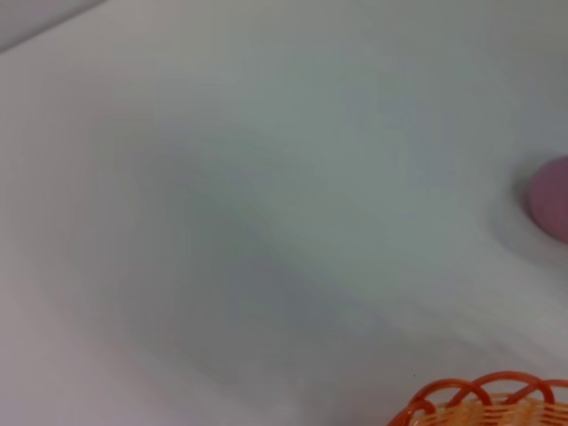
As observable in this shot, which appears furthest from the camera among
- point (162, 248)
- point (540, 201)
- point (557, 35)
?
point (557, 35)

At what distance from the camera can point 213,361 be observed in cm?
25.6

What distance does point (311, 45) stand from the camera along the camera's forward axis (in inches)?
15.37

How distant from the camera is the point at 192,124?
328mm

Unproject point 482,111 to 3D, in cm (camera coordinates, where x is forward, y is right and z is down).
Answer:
(39.3, 14.7, -7.5)

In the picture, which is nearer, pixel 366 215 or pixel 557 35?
pixel 366 215

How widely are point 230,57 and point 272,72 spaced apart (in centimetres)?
3.0

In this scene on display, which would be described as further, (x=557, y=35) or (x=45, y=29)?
(x=557, y=35)

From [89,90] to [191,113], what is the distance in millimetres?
61

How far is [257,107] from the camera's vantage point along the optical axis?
34.7 centimetres

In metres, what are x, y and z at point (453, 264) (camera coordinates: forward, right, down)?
(0.314, 0.101, 0.029)

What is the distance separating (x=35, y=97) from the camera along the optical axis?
31.3 centimetres

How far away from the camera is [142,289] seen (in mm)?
266

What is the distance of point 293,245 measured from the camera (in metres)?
0.298

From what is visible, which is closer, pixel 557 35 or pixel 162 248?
pixel 162 248

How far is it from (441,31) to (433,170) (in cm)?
14.8

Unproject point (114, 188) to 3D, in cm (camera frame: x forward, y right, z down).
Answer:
(29.3, -8.8, -1.4)

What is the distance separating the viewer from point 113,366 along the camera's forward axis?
9.64 inches

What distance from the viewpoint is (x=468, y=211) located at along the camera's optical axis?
0.338m

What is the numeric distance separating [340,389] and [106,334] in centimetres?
11.4

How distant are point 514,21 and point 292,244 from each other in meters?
0.313

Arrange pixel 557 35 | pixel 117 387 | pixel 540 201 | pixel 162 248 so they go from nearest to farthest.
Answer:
pixel 117 387
pixel 162 248
pixel 540 201
pixel 557 35

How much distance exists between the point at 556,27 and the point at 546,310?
288 mm
